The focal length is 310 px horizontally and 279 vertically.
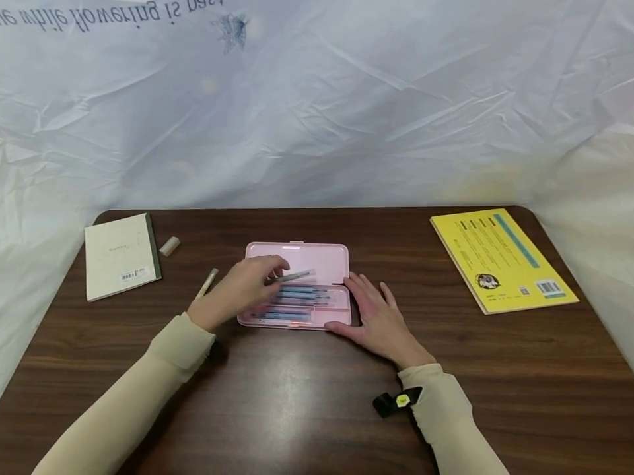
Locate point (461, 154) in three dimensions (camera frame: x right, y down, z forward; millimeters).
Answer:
(247, -161, 564)

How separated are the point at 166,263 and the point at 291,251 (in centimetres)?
27.0

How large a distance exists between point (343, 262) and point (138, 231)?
18.23 inches

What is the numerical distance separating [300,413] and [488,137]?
56.7 centimetres

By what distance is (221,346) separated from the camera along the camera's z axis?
515mm

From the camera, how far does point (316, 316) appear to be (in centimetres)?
54.5

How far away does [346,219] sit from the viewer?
714mm

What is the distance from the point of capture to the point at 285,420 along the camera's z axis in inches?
18.14

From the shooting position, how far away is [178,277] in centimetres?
59.4

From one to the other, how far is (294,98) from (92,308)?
1.844ft

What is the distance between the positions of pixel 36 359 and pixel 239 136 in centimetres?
56.3

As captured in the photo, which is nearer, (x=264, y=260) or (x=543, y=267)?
(x=264, y=260)

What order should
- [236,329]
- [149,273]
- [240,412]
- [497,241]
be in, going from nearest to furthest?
[240,412], [236,329], [149,273], [497,241]

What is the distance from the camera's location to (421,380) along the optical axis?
1.459 ft

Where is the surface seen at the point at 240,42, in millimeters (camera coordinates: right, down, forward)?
(-104, -295, 402)

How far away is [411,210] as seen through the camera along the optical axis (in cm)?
74.2

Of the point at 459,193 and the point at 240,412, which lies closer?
the point at 240,412

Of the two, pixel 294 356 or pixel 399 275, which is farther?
pixel 399 275

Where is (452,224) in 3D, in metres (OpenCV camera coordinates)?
(0.282, -0.031, 0.688)

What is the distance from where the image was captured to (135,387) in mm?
354

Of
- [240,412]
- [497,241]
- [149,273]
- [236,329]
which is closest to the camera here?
[240,412]

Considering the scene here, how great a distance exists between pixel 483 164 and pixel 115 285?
73.4 cm

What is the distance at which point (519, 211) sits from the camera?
73.3cm
